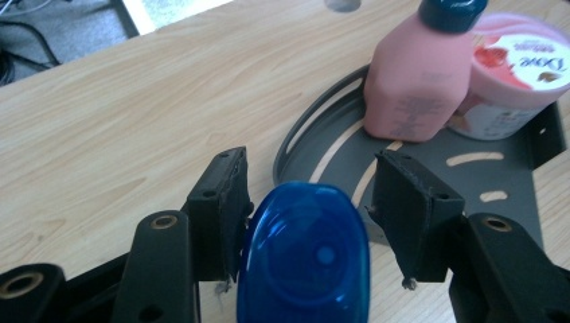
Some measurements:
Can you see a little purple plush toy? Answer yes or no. no
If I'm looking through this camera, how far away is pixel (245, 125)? The camera sees pixel (245, 125) at a depth of 29.4 cm.
